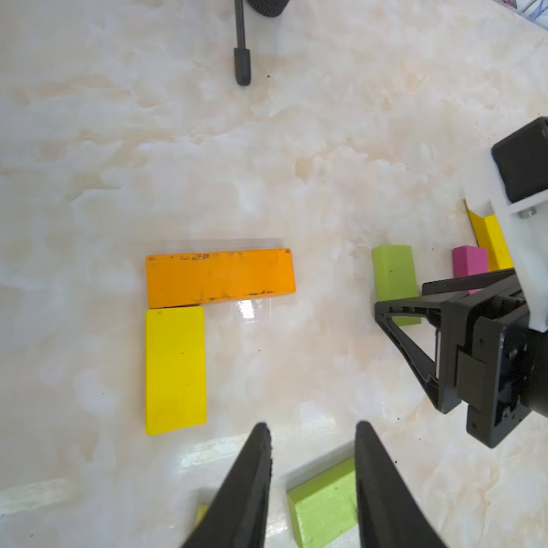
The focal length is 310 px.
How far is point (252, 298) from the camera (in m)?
0.193
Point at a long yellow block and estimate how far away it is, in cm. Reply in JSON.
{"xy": [174, 326], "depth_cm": 16.9}
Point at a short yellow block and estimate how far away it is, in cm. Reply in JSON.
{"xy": [487, 231], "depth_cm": 29.6}
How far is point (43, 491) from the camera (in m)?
0.148
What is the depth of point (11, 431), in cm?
14.6
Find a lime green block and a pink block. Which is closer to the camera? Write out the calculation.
Lime green block: at (323, 507), depth ≈ 18.6 cm
Pink block: at (469, 257), depth ≈ 27.7 cm
Depths: 18.6 < 27.7
Closer to the camera: lime green block
